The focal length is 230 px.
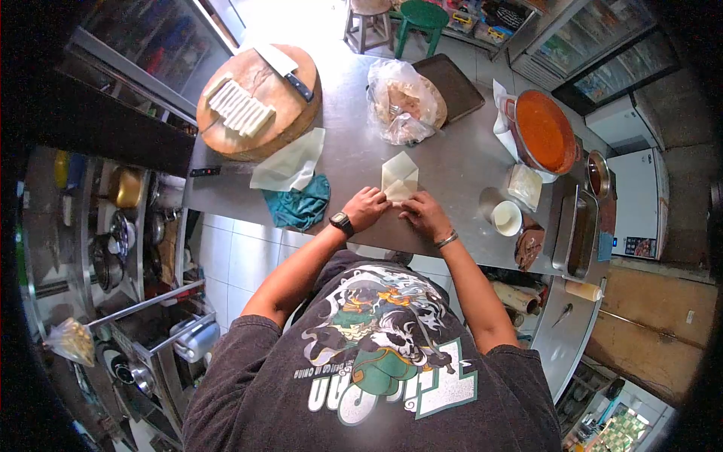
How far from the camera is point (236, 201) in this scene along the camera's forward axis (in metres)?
0.594

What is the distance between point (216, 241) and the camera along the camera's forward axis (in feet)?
4.392

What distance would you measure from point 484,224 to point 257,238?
4.161 ft

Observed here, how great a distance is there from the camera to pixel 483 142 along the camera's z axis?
60.5cm

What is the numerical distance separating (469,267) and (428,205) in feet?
0.561

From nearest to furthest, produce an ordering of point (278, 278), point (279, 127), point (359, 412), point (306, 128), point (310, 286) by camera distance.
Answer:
1. point (359, 412)
2. point (278, 278)
3. point (310, 286)
4. point (279, 127)
5. point (306, 128)

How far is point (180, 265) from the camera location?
105.3 centimetres

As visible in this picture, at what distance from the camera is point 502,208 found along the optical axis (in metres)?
0.558

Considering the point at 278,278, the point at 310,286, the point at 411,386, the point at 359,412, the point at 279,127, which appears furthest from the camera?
the point at 279,127

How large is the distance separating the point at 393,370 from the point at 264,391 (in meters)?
0.141

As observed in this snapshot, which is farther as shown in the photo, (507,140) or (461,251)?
(507,140)

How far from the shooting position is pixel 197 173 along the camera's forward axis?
0.573 meters

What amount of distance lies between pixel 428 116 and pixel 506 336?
0.542 metres

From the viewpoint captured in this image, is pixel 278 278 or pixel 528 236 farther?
pixel 528 236

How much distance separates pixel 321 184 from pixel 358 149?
0.138 m

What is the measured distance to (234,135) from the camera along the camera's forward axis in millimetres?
513

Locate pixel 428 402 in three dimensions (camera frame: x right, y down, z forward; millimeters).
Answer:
(61, 179, 182)

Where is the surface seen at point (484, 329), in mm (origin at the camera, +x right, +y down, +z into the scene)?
(227, 200, 385)

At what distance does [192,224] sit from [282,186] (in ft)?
4.044

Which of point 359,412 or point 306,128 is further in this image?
point 306,128

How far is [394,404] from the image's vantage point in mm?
180

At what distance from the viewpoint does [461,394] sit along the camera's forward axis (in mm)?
187

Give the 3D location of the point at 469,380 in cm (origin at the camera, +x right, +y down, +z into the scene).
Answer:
(11.5, 17.6, 20.5)
